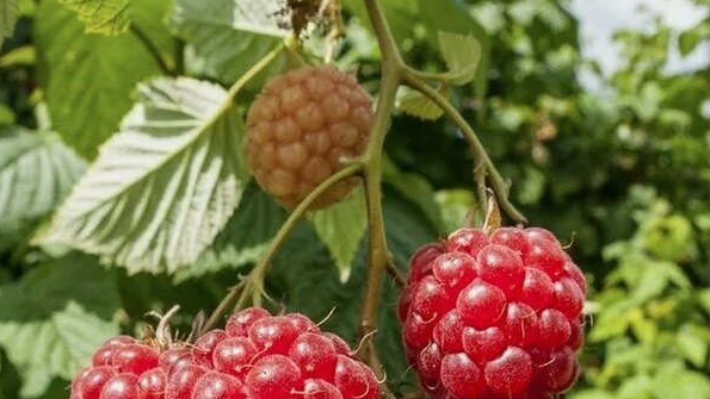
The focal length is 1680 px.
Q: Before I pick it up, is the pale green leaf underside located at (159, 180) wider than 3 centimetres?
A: No
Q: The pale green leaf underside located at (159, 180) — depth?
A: 21.6 centimetres
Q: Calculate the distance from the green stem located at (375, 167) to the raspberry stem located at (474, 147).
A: 1.0 centimetres
